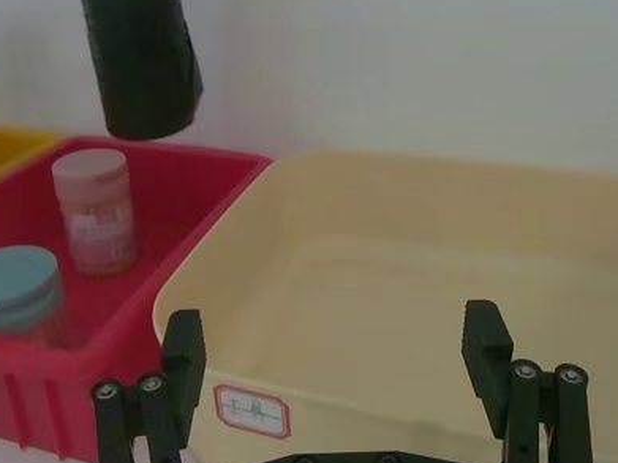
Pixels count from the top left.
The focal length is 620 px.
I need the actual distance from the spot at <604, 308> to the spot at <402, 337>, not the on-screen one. Roughly 141 mm.
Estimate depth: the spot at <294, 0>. Roughly 423 mm.
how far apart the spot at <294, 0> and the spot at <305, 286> Roughly 201 mm.
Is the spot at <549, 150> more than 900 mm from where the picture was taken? No.
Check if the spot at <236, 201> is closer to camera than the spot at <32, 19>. Yes.
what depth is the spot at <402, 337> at Roughly 400 mm.
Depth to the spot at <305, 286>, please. Roughly 445 mm.
